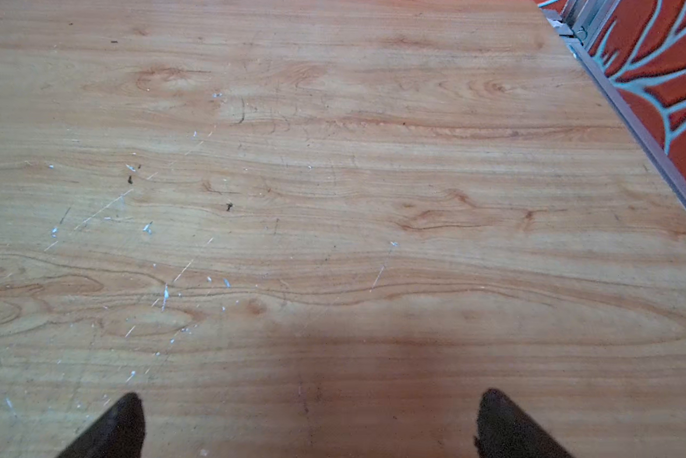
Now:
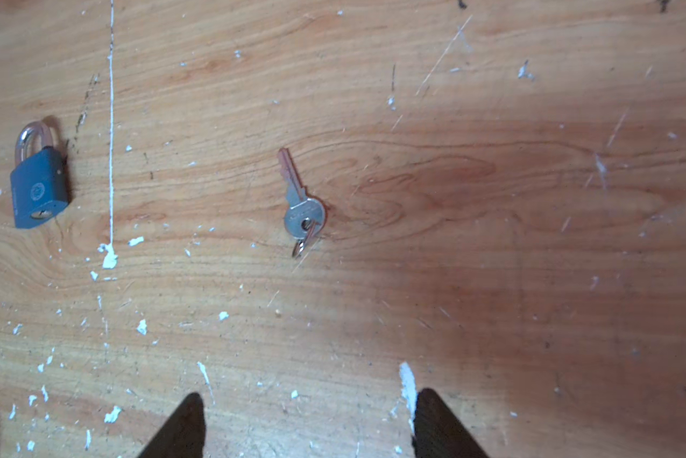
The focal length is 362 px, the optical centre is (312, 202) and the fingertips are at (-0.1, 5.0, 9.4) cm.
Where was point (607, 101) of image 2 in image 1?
[184, 253]
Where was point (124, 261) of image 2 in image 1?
out of view
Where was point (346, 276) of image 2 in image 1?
out of view
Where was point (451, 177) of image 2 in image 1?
[69, 290]
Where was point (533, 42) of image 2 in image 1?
[159, 212]
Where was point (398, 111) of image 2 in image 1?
[56, 238]
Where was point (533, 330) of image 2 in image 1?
[73, 416]
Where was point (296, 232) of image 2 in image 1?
out of view
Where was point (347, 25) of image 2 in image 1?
[51, 175]
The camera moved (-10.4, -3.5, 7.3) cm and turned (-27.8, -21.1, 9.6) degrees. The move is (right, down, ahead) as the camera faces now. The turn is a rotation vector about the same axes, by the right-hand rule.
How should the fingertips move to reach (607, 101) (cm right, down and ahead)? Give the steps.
In image 1: (184, 253)
Lens distortion: small
Corrected for the turn = (184, 253) rotated by (27.8, 21.1, -9.6) degrees = (317, 82)
Shift in x = 317 - 607 = -290 px
Pixels from centre = 317 - 312 = 5 px
Depth = (focal length * move right - pixels from centre * move ahead) / shift = (362 * (-10.4) - 5 * 7.3) / (-290) = (-3764.8 - 36.5) / (-290) = -3801.3 / (-290) = 13.1 cm
Right of the camera: about 10.7 cm
Down from the camera: about -3.4 cm
From the fingertips = (right, down, depth) - fingertips = (10.7, -3.4, 13.1) - (-0.1, 5.0, 9.4) = (10.8, -8.4, 3.7) cm
Between the fingers? no
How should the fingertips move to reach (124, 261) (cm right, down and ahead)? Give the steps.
In image 1: out of view, so can't triangulate
Depth by eye: about 20.2 cm
Right of the camera: about -10.5 cm
Down from the camera: about 3.1 cm
From the fingertips = (right, down, depth) - fingertips = (-10.5, 3.1, 20.2) - (-0.1, 5.0, 9.4) = (-10.4, -1.9, 10.8) cm
Between the fingers? no
